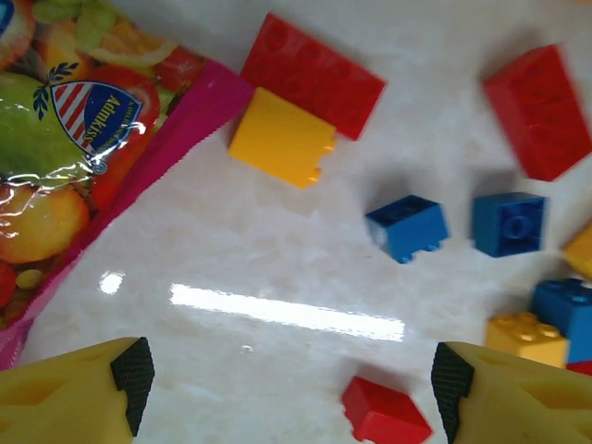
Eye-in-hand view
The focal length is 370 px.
Which direction, left or right from the camera's perspective, does the long red lego at (290, 64) travel if someone pushes it directly away from the small blue lego at (405, 227)?
Answer: left
To widen the gap between the small blue lego at (405, 227) and the long red lego at (290, 64) by moving only the small blue lego at (405, 227), should it be shoved right or left in the image?
Answer: right
In top-left-origin pixel coordinates, is the y of the small blue lego at (405, 227) minus the y of the long red lego at (290, 64) positive or negative?
Answer: positive
Using clock directions with 12 straight ahead, is the snack bag at (105, 102) nearer 9 o'clock or 3 o'clock for someone in front of the camera facing it?
Answer: 3 o'clock
